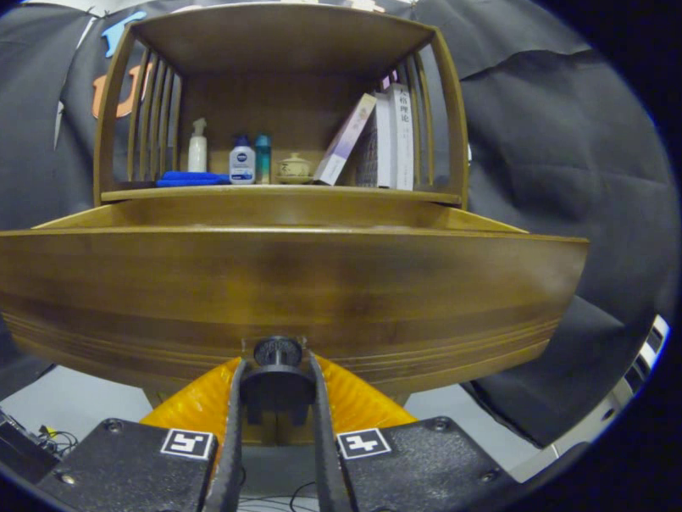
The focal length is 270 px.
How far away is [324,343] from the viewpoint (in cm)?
14.8

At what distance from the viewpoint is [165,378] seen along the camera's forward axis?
13.1cm

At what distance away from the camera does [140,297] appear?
4.55 inches

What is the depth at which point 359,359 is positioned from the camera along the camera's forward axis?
0.157 m

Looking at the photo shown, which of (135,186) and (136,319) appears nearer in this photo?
(136,319)

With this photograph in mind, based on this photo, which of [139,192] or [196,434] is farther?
[139,192]

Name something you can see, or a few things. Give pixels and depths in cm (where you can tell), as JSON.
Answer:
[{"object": "white-and-blue bottle", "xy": [241, 161], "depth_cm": 55.9}, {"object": "dark round knob", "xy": [277, 353]}, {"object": "small ceramic pot", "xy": [293, 168], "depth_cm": 56.3}, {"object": "white spray bottle", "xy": [197, 147], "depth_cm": 51.9}, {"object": "wooden drawer", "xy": [283, 291], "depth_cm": 13.3}, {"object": "blue cloth", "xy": [190, 179], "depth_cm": 45.6}]

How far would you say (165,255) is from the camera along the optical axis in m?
0.113

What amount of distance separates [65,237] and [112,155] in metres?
0.291

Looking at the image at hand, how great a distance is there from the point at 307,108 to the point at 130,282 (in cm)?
66.7

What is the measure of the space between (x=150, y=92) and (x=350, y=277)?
21.51 inches

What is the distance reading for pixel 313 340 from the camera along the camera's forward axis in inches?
5.71

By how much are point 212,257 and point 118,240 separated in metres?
0.053

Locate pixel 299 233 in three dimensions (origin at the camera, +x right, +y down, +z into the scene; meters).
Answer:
(-0.019, -0.012, 0.127)

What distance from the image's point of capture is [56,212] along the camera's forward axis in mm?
606

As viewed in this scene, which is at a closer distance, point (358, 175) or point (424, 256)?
point (424, 256)

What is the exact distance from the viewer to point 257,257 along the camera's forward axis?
0.409 ft

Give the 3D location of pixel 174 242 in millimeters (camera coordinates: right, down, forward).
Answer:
(-78, -7, 112)
